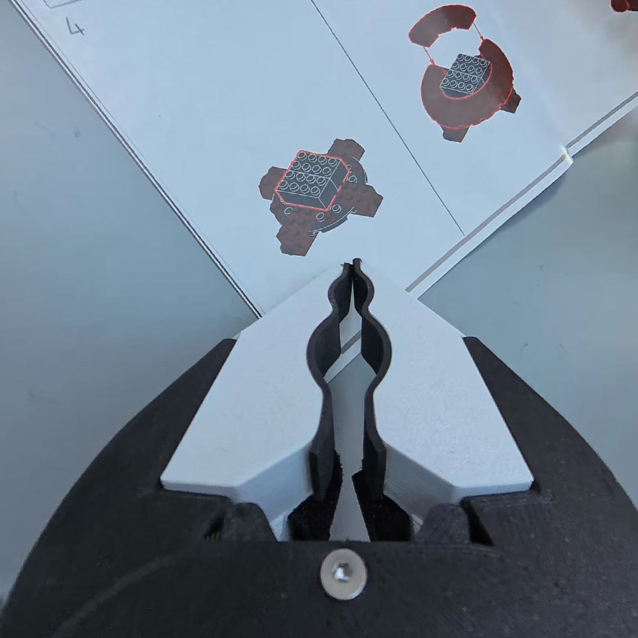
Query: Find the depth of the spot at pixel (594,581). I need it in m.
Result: 0.051m.
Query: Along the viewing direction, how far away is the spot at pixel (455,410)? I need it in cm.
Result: About 7.6cm from the camera.
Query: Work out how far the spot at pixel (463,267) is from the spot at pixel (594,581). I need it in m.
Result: Looks like 0.142m.
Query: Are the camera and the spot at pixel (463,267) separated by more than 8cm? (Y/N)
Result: Y.
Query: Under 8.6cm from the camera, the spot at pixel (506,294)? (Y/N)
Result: N.
